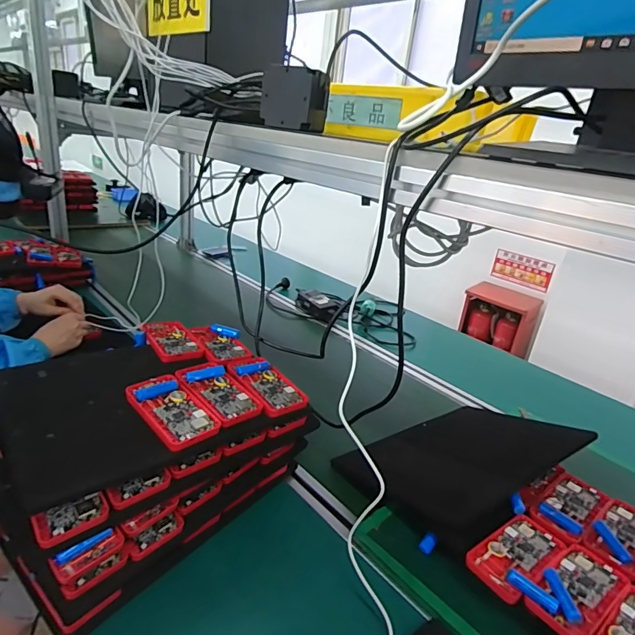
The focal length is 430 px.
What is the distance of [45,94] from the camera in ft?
4.117

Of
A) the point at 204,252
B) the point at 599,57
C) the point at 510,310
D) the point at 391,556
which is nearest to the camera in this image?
the point at 599,57

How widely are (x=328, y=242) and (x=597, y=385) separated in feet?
4.459

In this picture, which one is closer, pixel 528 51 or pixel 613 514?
pixel 528 51

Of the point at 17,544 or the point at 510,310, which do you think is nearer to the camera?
the point at 17,544

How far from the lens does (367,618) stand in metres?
0.485

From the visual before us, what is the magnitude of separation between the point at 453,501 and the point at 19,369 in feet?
1.870

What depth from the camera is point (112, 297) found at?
1368 millimetres

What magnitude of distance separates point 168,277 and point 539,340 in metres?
1.647

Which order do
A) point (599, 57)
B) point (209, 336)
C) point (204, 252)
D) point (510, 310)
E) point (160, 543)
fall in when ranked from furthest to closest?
point (510, 310)
point (204, 252)
point (209, 336)
point (160, 543)
point (599, 57)

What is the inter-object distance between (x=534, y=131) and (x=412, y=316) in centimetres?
67.0

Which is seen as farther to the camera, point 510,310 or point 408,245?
point 510,310

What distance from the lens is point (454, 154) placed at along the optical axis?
1.323ft

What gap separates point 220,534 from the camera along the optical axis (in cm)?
56.6

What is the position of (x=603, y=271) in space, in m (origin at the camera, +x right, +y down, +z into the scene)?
(1.178, -0.189, 1.791)

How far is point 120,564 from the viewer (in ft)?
1.474

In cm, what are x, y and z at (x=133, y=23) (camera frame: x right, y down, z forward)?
(-28.5, -45.7, 67.5)

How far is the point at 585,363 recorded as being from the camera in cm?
190.6

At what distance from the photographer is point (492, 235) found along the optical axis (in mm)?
2308

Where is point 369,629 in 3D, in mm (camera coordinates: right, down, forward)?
(56, 340, 474)

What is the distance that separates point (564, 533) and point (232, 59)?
3.171 ft

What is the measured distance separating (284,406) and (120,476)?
0.673 ft

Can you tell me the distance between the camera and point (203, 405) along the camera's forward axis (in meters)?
0.533
